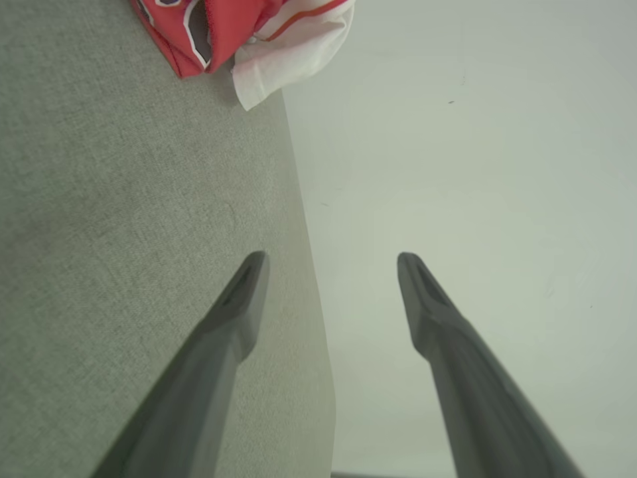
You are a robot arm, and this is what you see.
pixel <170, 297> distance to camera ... 17 centimetres
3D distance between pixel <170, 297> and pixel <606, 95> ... 71 centimetres
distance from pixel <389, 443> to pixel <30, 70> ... 132 centimetres
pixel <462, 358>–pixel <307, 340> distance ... 38 centimetres
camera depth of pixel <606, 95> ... 51 centimetres
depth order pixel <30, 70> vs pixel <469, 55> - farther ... pixel <469, 55>
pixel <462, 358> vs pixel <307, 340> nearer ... pixel <462, 358>
